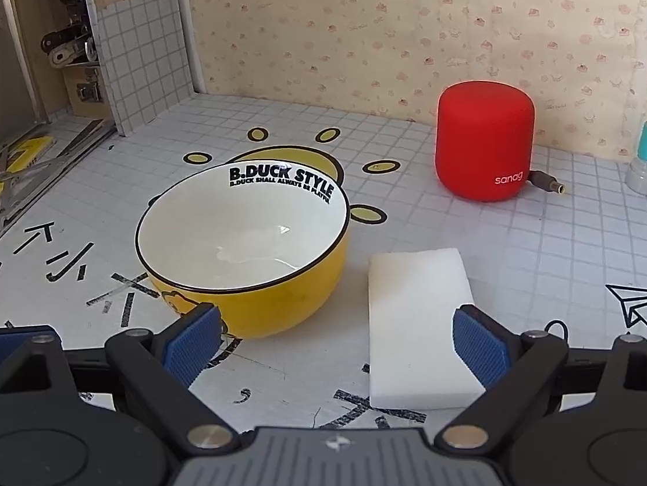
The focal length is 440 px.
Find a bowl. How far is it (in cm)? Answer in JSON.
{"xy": [246, 246], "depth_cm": 26.7}
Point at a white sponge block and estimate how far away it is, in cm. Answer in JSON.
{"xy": [420, 321], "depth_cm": 22.1}
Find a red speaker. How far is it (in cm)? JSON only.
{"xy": [483, 144], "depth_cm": 30.3}
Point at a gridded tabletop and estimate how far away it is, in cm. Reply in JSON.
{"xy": [541, 246], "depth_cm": 29.0}
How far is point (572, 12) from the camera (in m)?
0.321
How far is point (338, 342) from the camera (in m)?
0.236
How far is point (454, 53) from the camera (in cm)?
39.9
